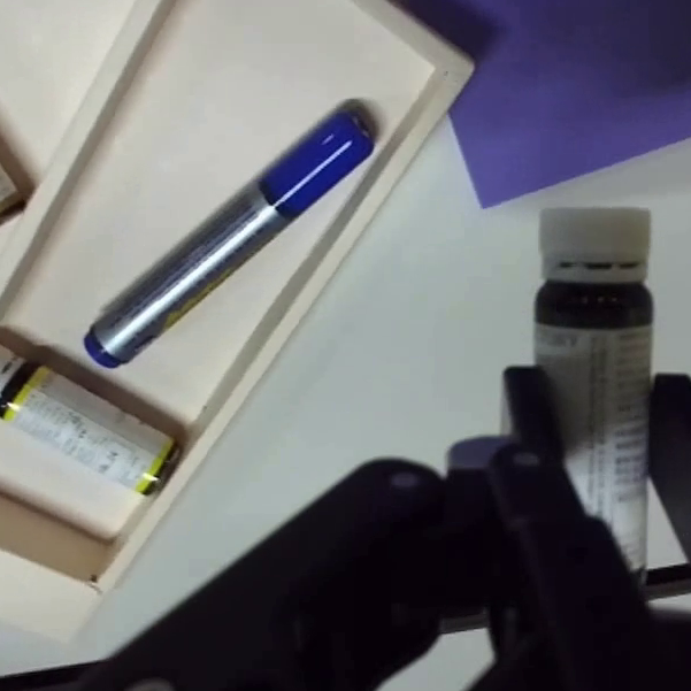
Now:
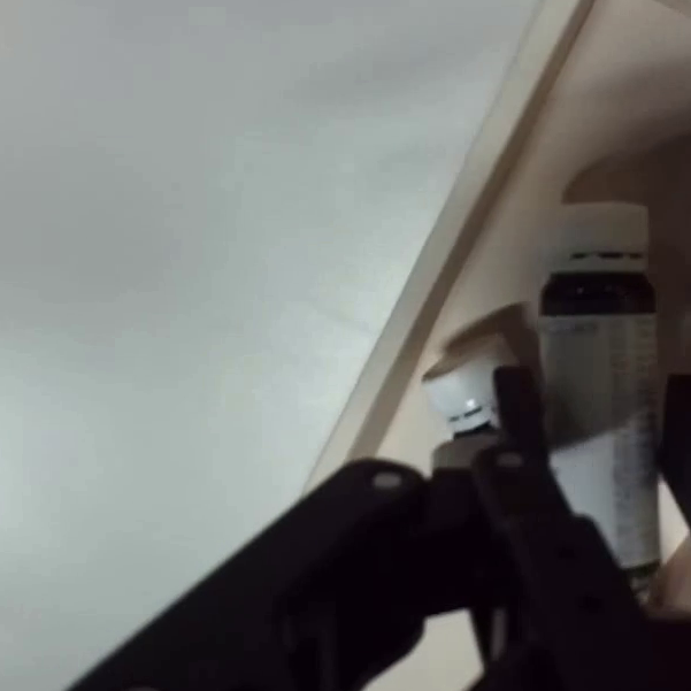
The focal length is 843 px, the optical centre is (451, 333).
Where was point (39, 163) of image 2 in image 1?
out of view
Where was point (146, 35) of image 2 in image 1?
out of view
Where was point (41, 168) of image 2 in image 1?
out of view
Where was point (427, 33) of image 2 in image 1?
out of view
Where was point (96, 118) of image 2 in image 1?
out of view
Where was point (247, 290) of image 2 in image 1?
out of view
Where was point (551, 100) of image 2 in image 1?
out of view
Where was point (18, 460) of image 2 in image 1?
out of view
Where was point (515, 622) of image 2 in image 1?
on the gripper
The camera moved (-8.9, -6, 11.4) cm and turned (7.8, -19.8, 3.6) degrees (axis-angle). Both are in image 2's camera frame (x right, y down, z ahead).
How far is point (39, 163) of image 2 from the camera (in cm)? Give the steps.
Match in image 1: out of view, so can't triangulate
Depth: about 21.3 cm
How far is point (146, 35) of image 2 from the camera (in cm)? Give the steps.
Match in image 1: out of view, so can't triangulate
Depth: about 19.5 cm
